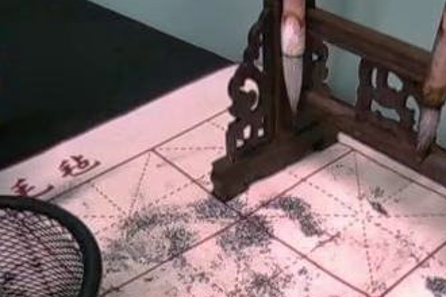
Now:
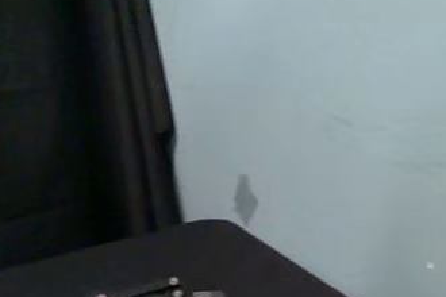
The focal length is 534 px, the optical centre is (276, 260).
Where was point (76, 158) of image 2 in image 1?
out of view
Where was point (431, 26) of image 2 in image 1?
out of view
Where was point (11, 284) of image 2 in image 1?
out of view
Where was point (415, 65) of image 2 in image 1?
out of view
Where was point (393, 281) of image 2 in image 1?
out of view
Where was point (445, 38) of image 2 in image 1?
out of view
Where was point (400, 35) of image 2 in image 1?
out of view
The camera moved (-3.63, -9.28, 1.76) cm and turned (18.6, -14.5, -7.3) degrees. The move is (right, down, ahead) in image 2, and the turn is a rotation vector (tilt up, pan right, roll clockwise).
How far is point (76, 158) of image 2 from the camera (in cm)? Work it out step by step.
Match in image 1: out of view, so can't triangulate
Depth ≈ 87.5 cm
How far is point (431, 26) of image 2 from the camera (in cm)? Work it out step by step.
Match in image 1: out of view, so can't triangulate
Depth ≈ 38.8 cm
